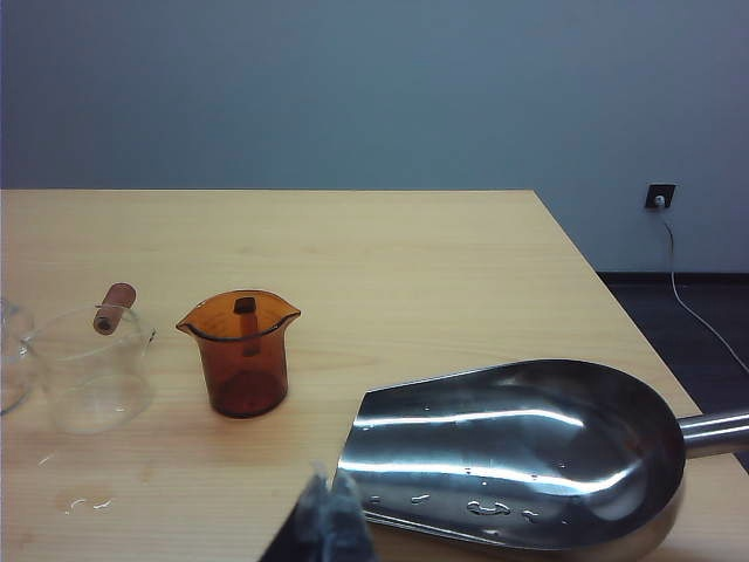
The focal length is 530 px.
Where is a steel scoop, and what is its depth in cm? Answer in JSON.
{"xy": [515, 451], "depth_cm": 27.8}
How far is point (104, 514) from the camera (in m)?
0.270
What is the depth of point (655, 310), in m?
1.896
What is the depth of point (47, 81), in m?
1.565
